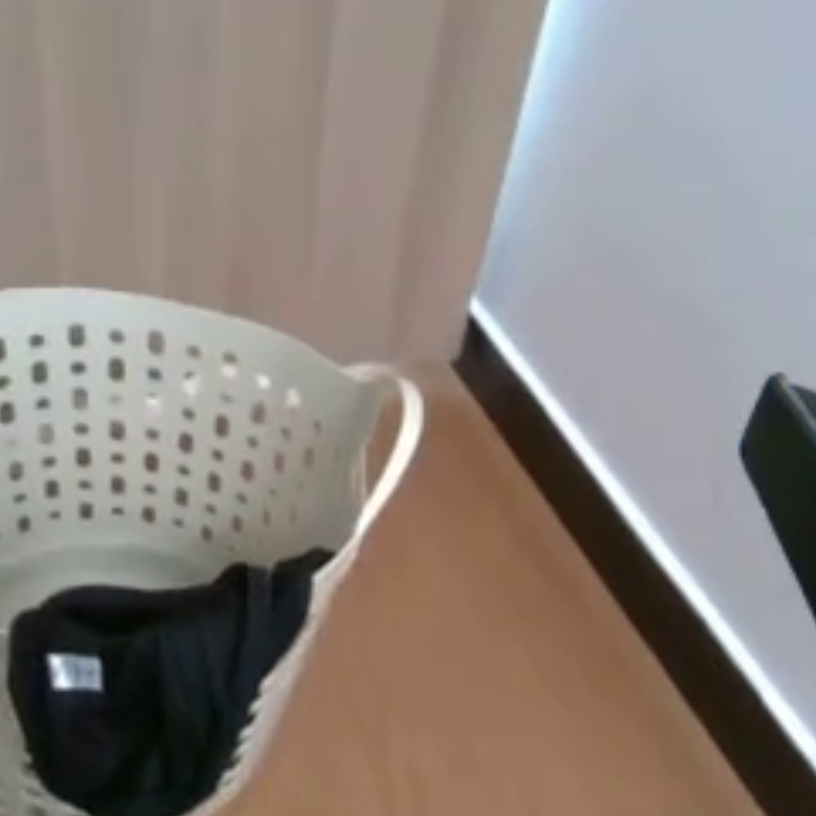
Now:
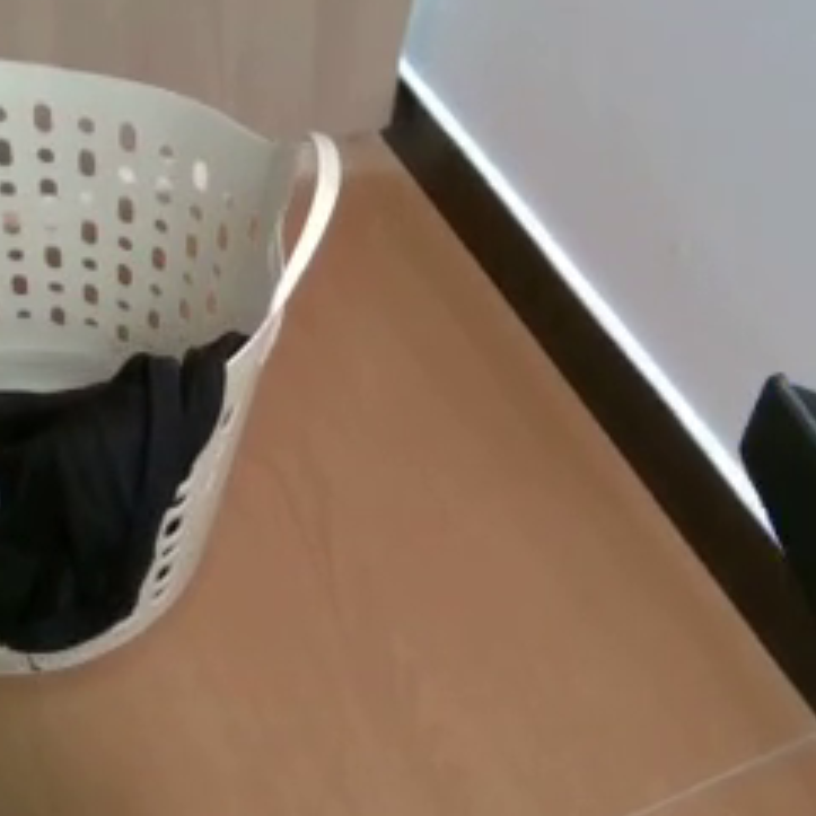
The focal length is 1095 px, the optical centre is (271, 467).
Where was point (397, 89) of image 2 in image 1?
[468, 326]
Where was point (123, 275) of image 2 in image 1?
[213, 483]
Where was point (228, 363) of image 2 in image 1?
[314, 577]
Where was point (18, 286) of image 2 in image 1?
[116, 485]
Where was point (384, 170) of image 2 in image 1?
[453, 398]
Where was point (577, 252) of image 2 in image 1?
[632, 486]
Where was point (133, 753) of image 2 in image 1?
out of view
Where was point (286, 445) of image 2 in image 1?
[351, 649]
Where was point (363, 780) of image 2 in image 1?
out of view
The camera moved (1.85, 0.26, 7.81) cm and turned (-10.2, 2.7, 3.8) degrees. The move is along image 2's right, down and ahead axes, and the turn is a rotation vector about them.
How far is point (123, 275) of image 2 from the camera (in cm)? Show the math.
Match in image 1: (213, 483)
Lens distortion: small
With the camera's turn undone = (213, 483) rotated by (10.2, -2.7, -3.8) degrees = (155, 292)
Shift in x = 155 − 123 = 32 px
Pixels from centre = 155 − 271 = -116 px
Depth = (focal length × move right − pixels from centre × move ahead) ÷ shift = (1095 × 1.85 − (-116) × 7.81) ÷ 32 = (2025.75 − (-905.96)) ÷ 32 = 2931.71 ÷ 32 = 91.6 cm
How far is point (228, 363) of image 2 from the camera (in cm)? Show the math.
Match in image 1: (314, 577)
Lens distortion: small
With the camera's turn undone = (314, 577) rotated by (10.2, -2.7, -3.8) degrees = (263, 380)
Shift in x = 263 − 228 = 35 px
Pixels from centre = 263 − 271 = -8 px
Depth = (focal length × move right − pixels from centre × move ahead) ÷ shift = (1095 × 1.85 − (-8) × 7.81) ÷ 35 = (2025.75 − (-62.48)) ÷ 35 = 2088.23 ÷ 35 = 59.7 cm
